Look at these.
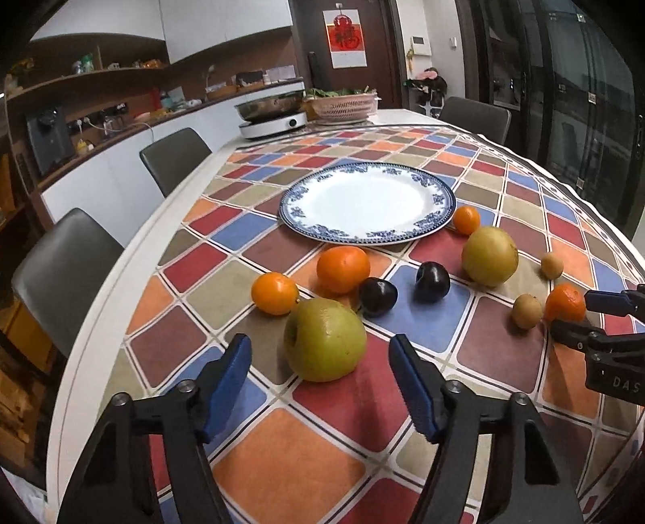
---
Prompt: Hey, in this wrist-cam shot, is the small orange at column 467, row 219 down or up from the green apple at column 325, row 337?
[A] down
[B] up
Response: [B]

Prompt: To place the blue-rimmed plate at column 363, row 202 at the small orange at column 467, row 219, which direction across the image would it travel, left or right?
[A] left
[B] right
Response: [B]

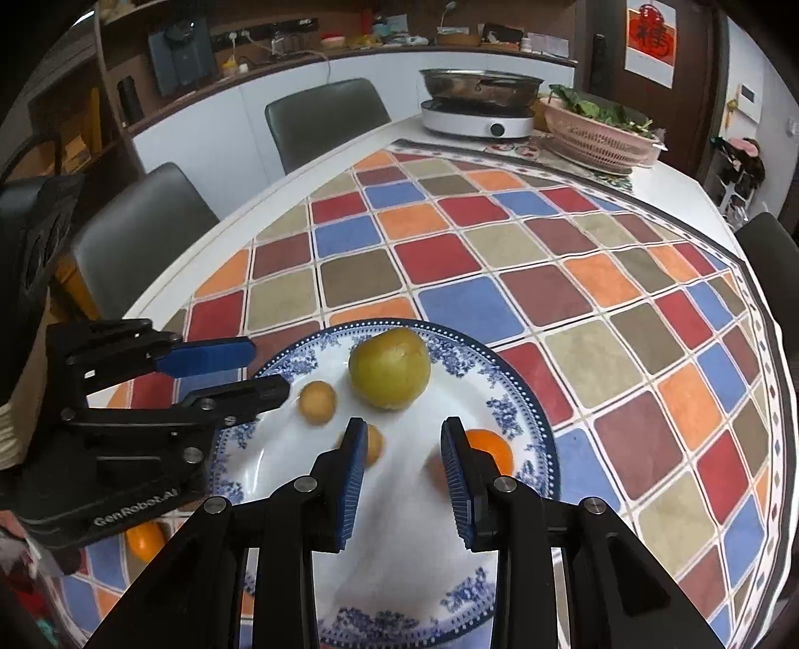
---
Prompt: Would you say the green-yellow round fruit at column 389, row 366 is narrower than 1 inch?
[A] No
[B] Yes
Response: [A]

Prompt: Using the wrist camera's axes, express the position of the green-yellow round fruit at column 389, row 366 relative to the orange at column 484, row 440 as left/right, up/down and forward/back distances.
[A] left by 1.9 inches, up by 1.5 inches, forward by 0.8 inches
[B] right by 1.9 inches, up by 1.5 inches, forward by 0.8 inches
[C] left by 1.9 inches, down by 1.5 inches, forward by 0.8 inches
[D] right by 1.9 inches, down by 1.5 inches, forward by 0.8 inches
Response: [A]

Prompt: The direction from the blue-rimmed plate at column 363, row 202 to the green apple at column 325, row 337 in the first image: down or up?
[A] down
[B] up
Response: [A]

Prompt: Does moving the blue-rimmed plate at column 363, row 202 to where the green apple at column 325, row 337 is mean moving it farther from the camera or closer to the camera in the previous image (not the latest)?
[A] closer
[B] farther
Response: [A]

